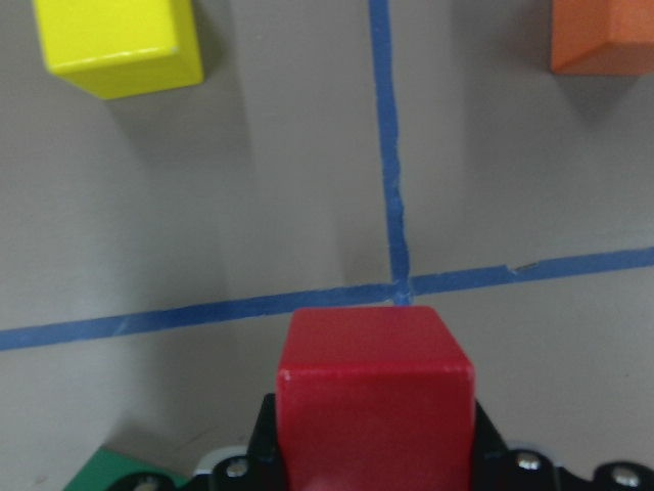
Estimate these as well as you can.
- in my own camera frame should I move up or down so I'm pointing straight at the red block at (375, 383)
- up
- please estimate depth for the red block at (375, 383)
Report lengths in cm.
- 12.4 centimetres
